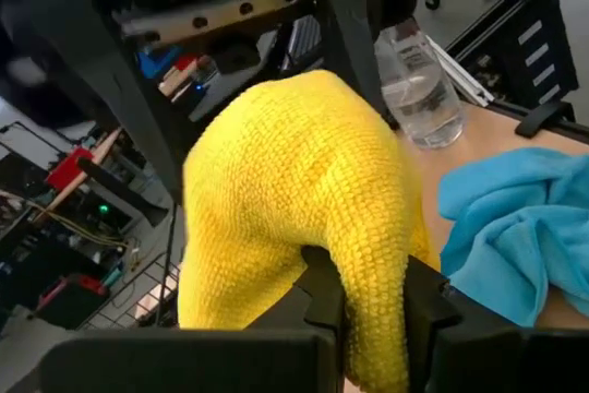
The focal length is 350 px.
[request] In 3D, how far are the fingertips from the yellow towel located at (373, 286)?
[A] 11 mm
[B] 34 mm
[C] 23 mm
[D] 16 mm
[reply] B
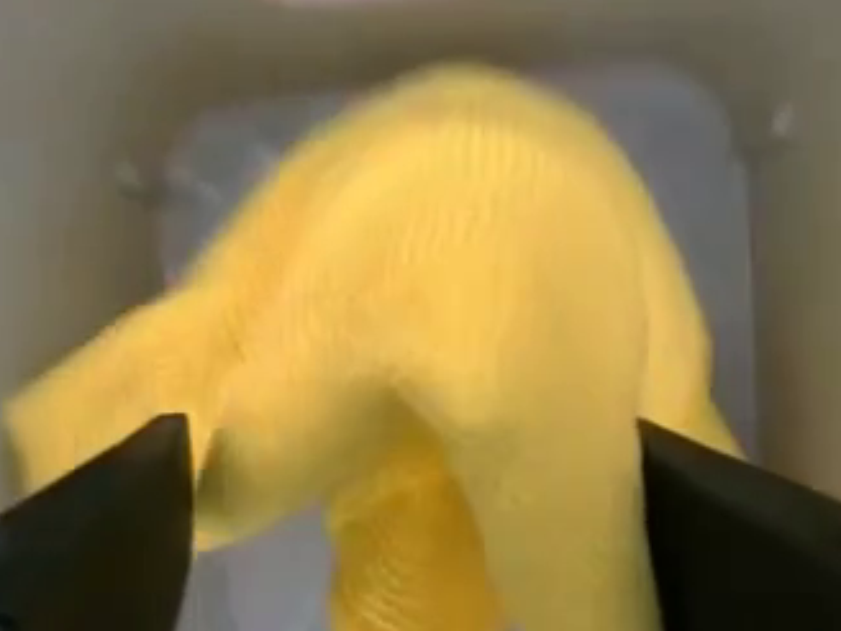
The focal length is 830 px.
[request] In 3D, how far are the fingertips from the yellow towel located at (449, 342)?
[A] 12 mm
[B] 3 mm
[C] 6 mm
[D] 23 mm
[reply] D
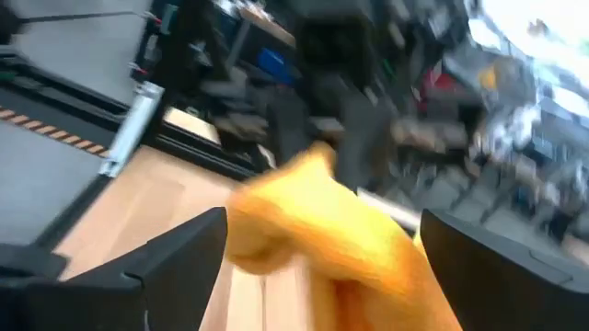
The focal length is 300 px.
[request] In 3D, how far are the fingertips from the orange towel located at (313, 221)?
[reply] 8 mm
